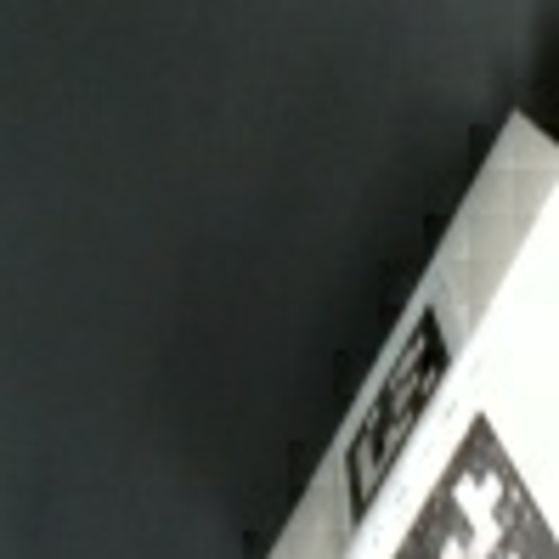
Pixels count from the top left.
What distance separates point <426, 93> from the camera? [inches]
It's 5.7 in away.
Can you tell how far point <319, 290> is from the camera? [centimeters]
Its depth is about 14.8 cm.
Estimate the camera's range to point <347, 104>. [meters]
Point <347, 104> sits about 0.144 m away.
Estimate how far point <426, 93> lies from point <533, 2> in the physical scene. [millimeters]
Best guess: 19 mm.
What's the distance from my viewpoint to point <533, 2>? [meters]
Roughly 0.142 m from the viewpoint.
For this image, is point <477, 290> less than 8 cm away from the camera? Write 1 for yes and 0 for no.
0
